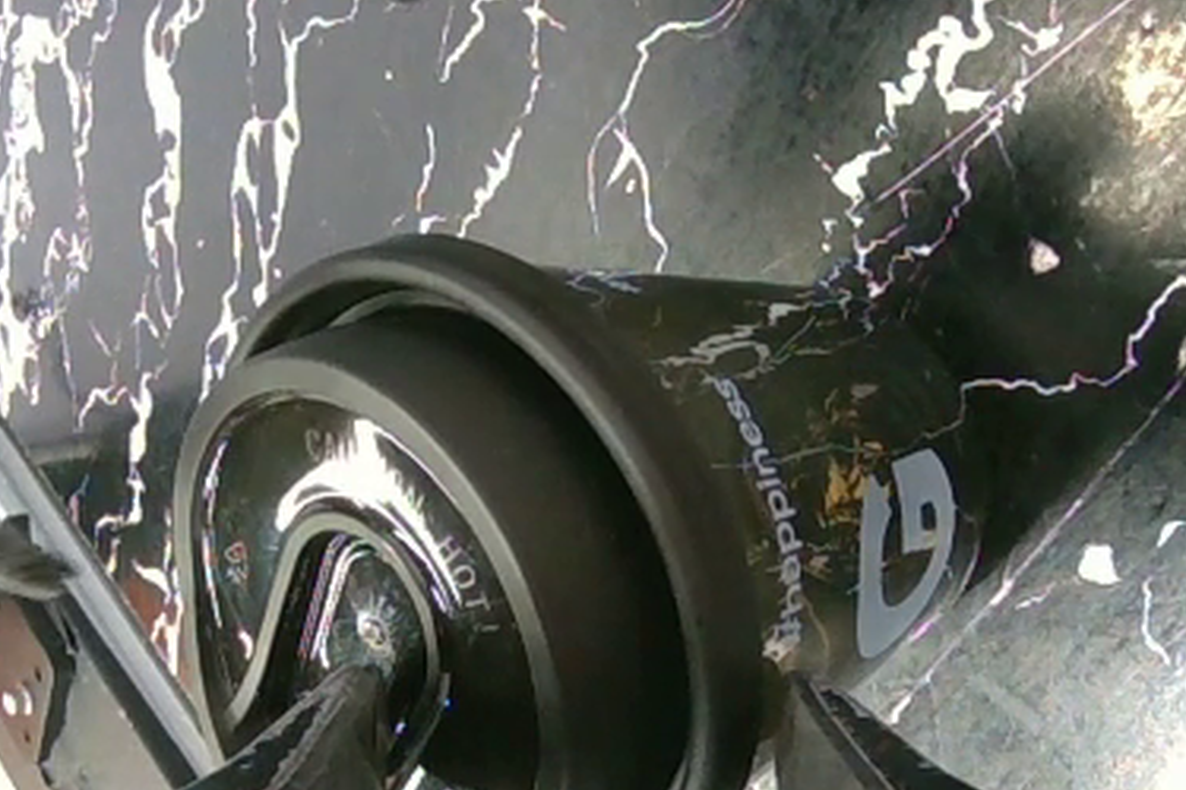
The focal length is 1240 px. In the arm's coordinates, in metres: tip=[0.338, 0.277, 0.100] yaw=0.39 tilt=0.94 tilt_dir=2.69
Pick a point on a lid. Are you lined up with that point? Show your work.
Lid: pixel (494, 440)
Spot straight below the gripper: (583, 695)
Offset right in the image ≈ 0.004 m
Offset up in the image ≈ 0.033 m
Image right, in the arm's axes = (cos(yaw), sin(yaw)) = (cos(0.39), sin(0.39)) = (0.925, 0.380)
Image up, in the arm's axes = (-sin(yaw), cos(yaw)) = (-0.380, 0.925)
Move = offset right × image right + offset up × image up = 0.004 × (0.925, 0.380) + 0.033 × (-0.380, 0.925) = (-0.009, 0.032) m
Target = tip + move = (0.338, 0.277) + (-0.009, 0.032) = (0.329, 0.309) m
Length of the move = √((-0.009)² + 0.032²) = 0.033 m
Lined up (within 0.02 m)? 0.033 ≥ 0.02, so no
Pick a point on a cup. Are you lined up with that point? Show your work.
Cup: pixel (839, 526)
Spot straight below the gripper: (583, 695)
Offset right in the image ≈ 0.016 m
Offset up in the image ≈ 0.018 m
Image right, in the arm's axes = (cos(yaw), sin(yaw)) = (cos(0.39), sin(0.39)) = (0.925, 0.380)
Image up, in the arm's axes = (-sin(yaw), cos(yaw)) = (-0.380, 0.925)
Move = offset right × image right + offset up × image up = 0.016 × (0.925, 0.380) + 0.018 × (-0.380, 0.925) = (0.008, 0.023) m
Target = tip + move = (0.338, 0.277) + (0.008, 0.023) = (0.346, 0.300) m
Length of the move = √(0.008² + 0.023²) = 0.024 m
Lined up (within 0.02 m)? 0.024 ≥ 0.02, so no
